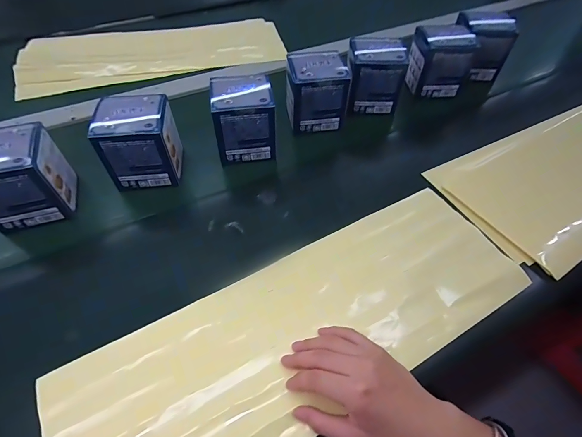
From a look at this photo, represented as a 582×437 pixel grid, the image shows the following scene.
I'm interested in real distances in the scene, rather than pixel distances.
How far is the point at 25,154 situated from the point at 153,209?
18.9 cm

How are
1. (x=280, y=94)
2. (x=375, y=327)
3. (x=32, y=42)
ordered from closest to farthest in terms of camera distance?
(x=375, y=327) → (x=280, y=94) → (x=32, y=42)

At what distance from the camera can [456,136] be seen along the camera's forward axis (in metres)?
0.661

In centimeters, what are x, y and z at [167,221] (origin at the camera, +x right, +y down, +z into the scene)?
(-19.8, 0.4, 52.8)

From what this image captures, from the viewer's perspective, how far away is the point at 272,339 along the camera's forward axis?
349 millimetres

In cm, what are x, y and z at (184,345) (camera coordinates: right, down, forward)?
(-10.8, 12.9, 33.7)

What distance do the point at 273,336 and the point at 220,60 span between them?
51.3cm

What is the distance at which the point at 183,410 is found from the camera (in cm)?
29.3

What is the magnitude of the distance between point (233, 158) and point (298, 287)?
0.712 feet

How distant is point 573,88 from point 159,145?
79.8 centimetres

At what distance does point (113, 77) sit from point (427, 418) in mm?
689

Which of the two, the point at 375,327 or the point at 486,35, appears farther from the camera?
the point at 486,35

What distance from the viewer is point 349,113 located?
55.8 cm

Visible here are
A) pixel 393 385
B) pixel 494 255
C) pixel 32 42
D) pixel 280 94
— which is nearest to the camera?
pixel 393 385

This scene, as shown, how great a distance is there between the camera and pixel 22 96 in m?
0.564

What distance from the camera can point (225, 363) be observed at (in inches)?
13.30

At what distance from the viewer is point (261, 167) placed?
1.623ft

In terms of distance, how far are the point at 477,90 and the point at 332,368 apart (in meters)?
0.564

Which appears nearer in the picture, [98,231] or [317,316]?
[317,316]

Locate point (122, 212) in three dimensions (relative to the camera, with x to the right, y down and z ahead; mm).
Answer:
(-257, -9, 504)

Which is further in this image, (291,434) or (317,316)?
(317,316)

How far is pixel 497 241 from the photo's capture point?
400 millimetres

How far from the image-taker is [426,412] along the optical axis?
270 mm
